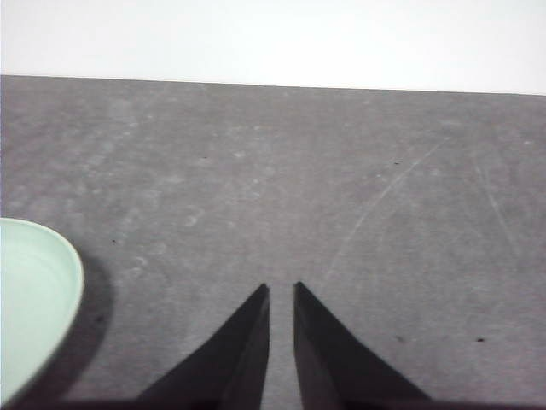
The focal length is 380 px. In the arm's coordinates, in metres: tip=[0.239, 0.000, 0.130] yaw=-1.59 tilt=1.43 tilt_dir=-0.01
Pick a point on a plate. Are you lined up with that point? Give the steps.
Plate: pixel (40, 264)
Spot straight below the gripper: below the picture
Error right in the picture ~ -0.177 m
Error up in the picture ~ 0.129 m
Picture right, in the arm's axes = (cos(yaw), sin(yaw)) = (cos(-1.59), sin(-1.59)) = (-0.019, -1.000)
Picture up, in the arm's axes = (-sin(yaw), cos(yaw)) = (1.000, -0.019)
Move = error right * picture right + error up * picture up = -0.177 * (-0.019, -1.000) + 0.129 * (1.000, -0.019) = (0.132, 0.175) m
Target = tip + move = (0.239, 0.000) + (0.132, 0.175) = (0.371, 0.175) m
Distance to move = sqrt(0.132**2 + 0.175**2) = 0.219 m
Lined up (within 0.02 m)? 0.219 >= 0.02, so no
